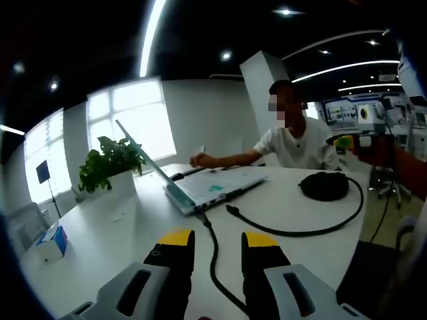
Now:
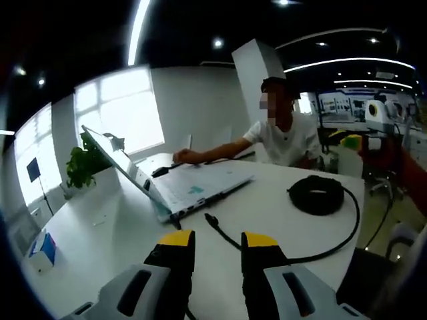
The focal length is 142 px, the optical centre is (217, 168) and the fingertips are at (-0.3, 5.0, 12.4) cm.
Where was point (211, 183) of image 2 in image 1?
[229, 182]
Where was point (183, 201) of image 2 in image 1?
[204, 197]
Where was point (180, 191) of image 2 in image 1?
[200, 190]
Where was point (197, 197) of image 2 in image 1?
[218, 192]
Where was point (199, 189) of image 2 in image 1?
[218, 187]
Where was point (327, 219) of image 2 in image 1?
[334, 204]
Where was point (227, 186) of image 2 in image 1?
[245, 183]
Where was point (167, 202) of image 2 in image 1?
[189, 197]
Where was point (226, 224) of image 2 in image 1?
[246, 213]
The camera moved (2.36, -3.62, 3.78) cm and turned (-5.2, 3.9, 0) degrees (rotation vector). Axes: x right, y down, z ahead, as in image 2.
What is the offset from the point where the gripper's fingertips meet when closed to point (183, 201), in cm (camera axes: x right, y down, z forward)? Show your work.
In image 1: (204, 197)
Lens distortion: too large to triangulate
Estimated depth ≈ 30.9 cm
Right of the camera ≈ -7.8 cm
Down from the camera ≈ 7.5 cm
Offset = (right, down, depth) - fingertips = (-7.8, 7.5, 30.9) - (-0.3, 5.0, 12.4) = (-7.5, 2.5, 18.5) cm
Would closing now pinch that exact spot? no
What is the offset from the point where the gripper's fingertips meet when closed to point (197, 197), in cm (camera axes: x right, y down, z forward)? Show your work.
In image 1: (218, 192)
Lens distortion: small
Without the rotation = (218, 192) rotated by (5.2, -3.9, 0) degrees = (208, 179)
Shift in y = 179 - 197 = -18 px
Pixels from centre = 179 - 168 = 11 px
Depth = (focal length * move down - pixels from centre * move ahead) / shift = (142 * (-3.62) - 11 * 3.78) / (-18) = (-514.04 - 41.58) / (-18) = -555.62 / (-18) = 30.9 cm
Right of the camera = (x - centre x) * depth / focal length = (197 - 217) * 30.9 / 142 = -4.4 cm
Down from the camera = (y - centre y) * depth / focal length = (197 - 168) * 30.9 / 142 = 6.3 cm
Offset = (right, down, depth) - fingertips = (-4.4, 6.3, 30.9) - (-0.3, 5.0, 12.4) = (-4.1, 1.3, 18.5) cm
Would closing now pinch that exact spot? no
